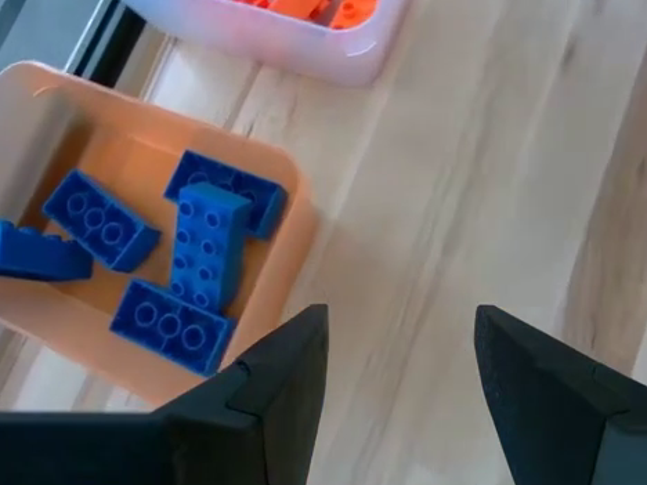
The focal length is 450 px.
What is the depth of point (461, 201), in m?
0.265
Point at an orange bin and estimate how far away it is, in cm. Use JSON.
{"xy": [55, 123], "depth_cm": 27.6}
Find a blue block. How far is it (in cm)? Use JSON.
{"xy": [102, 224], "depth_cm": 26.1}
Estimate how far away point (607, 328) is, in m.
0.243
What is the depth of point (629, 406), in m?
0.062
